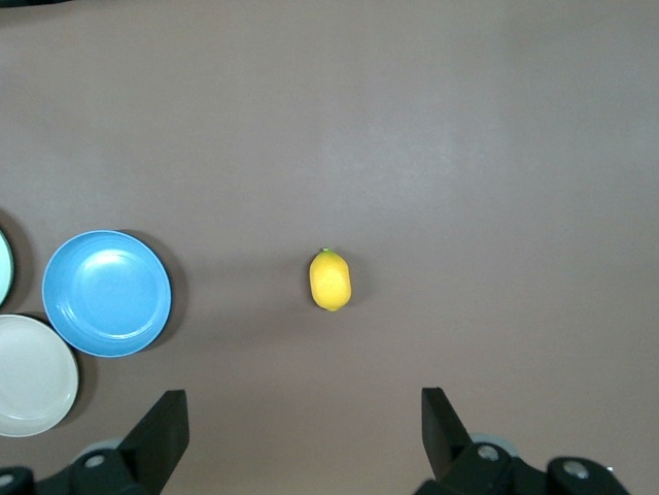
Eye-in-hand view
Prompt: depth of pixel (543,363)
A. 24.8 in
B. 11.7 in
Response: A

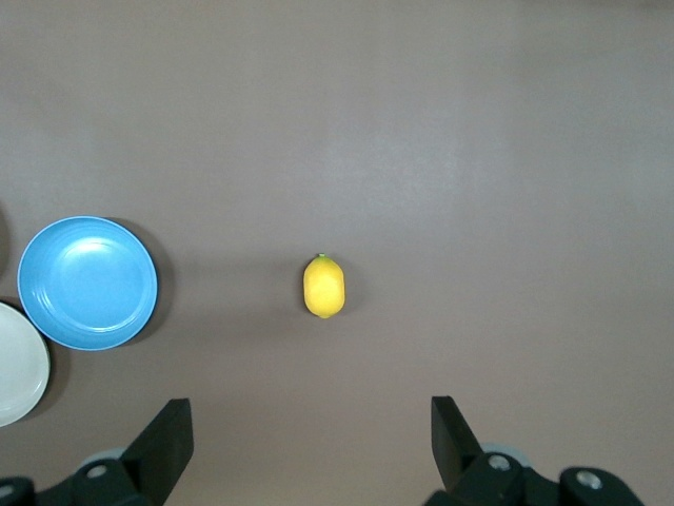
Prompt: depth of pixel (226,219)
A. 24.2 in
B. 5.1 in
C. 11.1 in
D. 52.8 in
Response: A

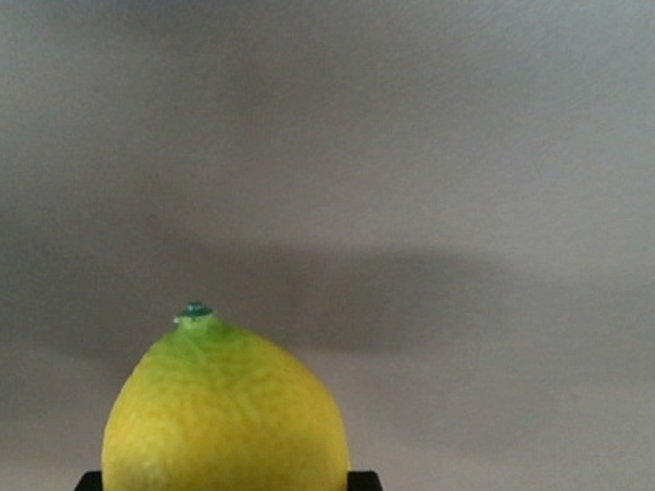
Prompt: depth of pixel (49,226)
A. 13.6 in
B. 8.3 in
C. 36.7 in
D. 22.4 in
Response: B

